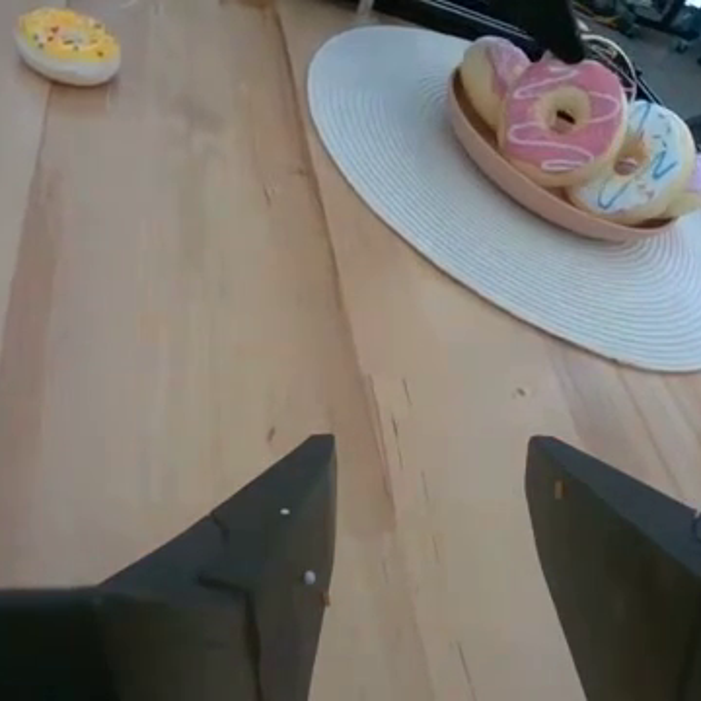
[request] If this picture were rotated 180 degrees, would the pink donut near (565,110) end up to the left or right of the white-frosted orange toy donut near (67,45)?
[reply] Left.
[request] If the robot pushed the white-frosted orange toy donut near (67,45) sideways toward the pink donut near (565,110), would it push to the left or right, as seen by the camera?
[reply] Right.
